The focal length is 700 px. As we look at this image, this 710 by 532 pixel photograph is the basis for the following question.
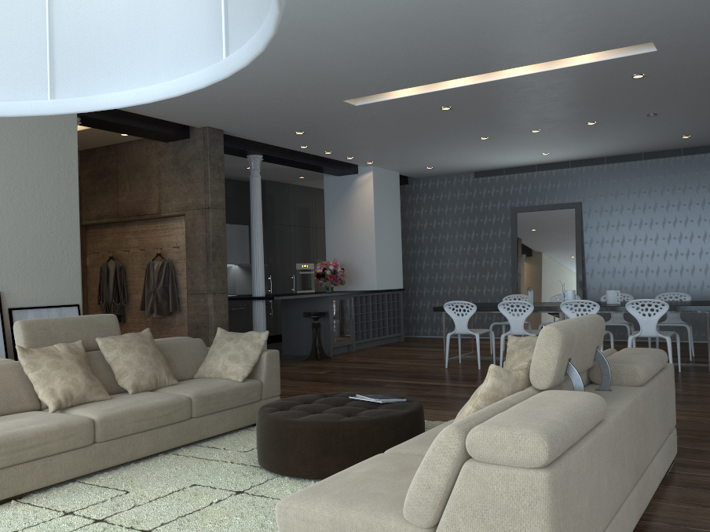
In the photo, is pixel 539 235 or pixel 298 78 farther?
pixel 539 235

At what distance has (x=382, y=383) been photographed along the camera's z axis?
7.56 metres

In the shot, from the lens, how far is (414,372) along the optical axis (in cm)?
833

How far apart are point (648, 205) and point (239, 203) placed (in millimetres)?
6955

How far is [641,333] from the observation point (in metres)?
7.43

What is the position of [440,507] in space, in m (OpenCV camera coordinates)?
(0.26, 0.75, 2.15)

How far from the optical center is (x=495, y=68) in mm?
6252

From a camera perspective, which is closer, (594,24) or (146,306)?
(594,24)

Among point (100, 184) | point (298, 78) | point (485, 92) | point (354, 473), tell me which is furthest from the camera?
point (100, 184)

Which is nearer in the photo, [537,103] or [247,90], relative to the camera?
[247,90]

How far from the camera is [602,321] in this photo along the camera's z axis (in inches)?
130

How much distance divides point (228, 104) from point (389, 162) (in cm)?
436

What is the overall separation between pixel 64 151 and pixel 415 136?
4442mm

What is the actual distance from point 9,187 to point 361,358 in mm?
5284

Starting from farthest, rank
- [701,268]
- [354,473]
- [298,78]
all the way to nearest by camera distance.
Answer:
[701,268] > [298,78] > [354,473]

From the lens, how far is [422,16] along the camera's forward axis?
4930 mm

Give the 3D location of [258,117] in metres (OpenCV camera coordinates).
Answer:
(-1.08, -1.68, 7.84)

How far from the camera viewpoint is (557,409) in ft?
7.53

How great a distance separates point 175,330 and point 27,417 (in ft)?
14.8

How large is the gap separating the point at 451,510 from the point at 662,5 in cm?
420

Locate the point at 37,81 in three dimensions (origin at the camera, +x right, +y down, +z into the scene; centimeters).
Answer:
(-37, -22, 82)

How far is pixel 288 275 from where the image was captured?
13189 millimetres

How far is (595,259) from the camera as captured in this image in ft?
37.4
